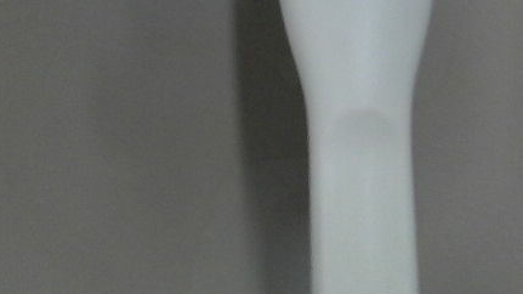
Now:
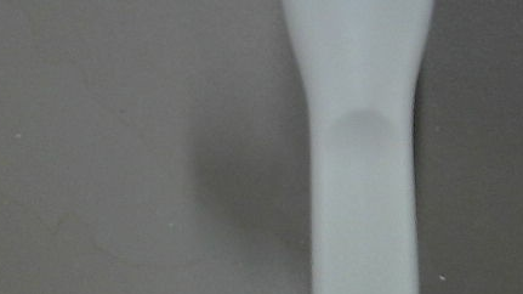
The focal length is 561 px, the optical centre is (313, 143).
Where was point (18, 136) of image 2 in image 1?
hidden
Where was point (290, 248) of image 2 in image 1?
out of view
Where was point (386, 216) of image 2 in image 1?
moved
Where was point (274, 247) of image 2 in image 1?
out of view
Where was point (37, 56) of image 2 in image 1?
hidden
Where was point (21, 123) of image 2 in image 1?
hidden
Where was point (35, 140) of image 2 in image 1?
hidden
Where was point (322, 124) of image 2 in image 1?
moved
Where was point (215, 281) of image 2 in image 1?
out of view
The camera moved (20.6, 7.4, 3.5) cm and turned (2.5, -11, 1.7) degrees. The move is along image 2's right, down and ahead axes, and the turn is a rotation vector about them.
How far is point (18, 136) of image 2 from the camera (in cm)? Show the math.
Same point in image 1: hidden, so can't triangulate
Depth by eye ≈ 22.2 cm
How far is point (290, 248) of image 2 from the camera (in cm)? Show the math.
Same point in image 1: out of view, so can't triangulate
Depth by eye ≈ 21.2 cm
